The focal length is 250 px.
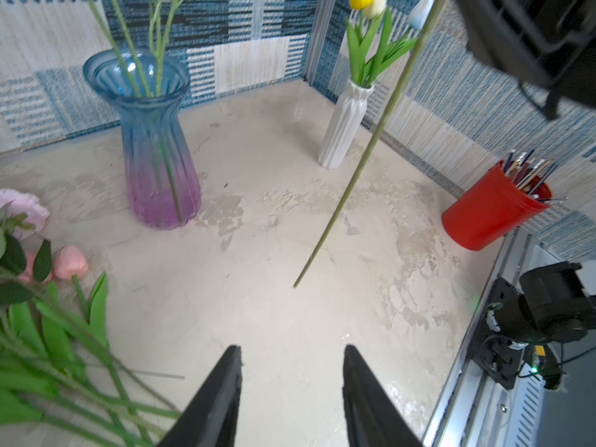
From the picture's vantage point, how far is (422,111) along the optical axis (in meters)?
0.667

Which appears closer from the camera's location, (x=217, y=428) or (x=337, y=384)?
(x=217, y=428)

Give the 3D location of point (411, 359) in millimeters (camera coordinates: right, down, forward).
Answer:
(172, 193, 389)

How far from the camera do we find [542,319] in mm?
365

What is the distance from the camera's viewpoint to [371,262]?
47.0cm

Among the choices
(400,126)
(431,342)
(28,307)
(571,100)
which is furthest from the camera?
(400,126)

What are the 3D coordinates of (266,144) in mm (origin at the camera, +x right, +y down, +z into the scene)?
(-74, -176, 586)

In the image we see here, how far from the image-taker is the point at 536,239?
0.629m

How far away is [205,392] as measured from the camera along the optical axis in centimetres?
6.6

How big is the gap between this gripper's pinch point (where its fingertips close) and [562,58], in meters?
0.171

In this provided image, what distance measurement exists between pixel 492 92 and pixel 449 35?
0.503 ft

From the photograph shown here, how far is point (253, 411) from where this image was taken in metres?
0.306

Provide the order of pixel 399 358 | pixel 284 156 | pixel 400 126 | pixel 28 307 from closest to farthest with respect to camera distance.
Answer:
pixel 28 307, pixel 399 358, pixel 284 156, pixel 400 126

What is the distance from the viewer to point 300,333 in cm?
37.0

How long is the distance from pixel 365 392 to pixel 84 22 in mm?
596

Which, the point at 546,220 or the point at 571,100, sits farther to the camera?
the point at 546,220

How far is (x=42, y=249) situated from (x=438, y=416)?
0.552 meters

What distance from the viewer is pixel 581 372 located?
0.447 metres

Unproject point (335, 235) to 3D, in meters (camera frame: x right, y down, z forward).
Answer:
(0.072, 0.022, 0.485)

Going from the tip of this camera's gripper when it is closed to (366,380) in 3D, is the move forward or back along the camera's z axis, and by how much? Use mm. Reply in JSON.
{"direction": "back", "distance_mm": 21}

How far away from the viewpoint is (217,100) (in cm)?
64.0

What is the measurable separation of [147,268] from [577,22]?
45.2 cm

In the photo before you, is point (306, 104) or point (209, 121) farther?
point (306, 104)

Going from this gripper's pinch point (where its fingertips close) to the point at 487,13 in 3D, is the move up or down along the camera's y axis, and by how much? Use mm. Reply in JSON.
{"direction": "up", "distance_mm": 132}

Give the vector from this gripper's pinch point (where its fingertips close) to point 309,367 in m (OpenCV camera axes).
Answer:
(0.017, 0.136, 0.252)

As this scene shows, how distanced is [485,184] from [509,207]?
0.055 meters

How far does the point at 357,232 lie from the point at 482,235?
0.853 ft
